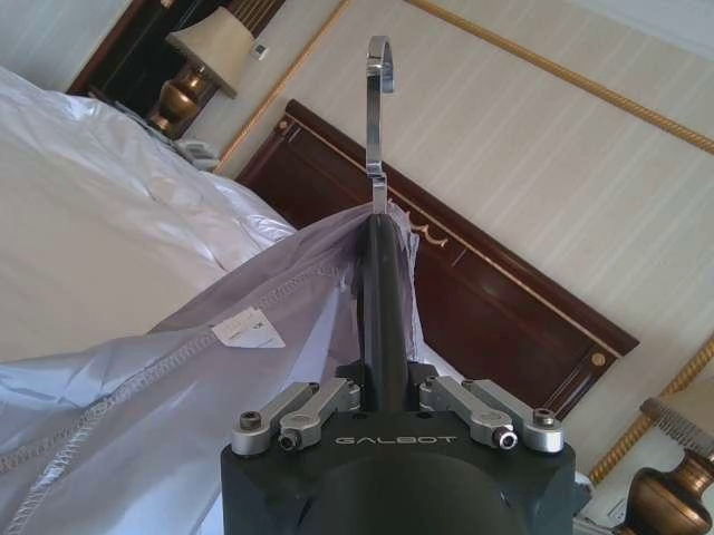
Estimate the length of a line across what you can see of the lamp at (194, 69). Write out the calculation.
Physical size: about 57.1 cm
Edges: (161, 91), (250, 34)
Size in pixels = sqrt((250 - 161)^2 + (91 - 34)^2) = 106 px
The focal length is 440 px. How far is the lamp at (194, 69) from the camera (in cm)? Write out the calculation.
Depth = focal length * physical size / size in pixels = 440 * 57.1 / 106 = 237.0 cm
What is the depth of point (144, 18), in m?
3.123
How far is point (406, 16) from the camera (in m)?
2.287
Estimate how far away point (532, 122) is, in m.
1.957
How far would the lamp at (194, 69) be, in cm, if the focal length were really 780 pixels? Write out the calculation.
Depth = focal length * physical size / size in pixels = 780 * 57.1 / 106 = 420.2 cm
